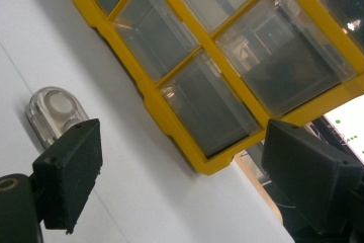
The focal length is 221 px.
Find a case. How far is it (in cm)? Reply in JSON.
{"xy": [52, 114], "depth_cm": 17.2}
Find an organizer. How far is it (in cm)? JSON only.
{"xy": [191, 131], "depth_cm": 29.5}
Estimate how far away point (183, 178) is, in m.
0.278
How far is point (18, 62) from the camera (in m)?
0.198
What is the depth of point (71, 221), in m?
0.070
